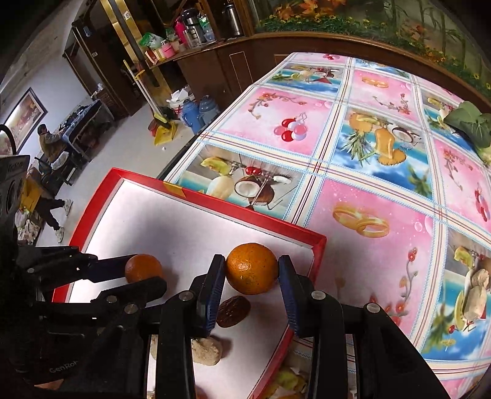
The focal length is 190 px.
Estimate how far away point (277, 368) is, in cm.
8.2
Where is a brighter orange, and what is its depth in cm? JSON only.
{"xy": [252, 269], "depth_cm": 11.0}
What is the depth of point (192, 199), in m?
0.163
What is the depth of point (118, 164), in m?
1.777
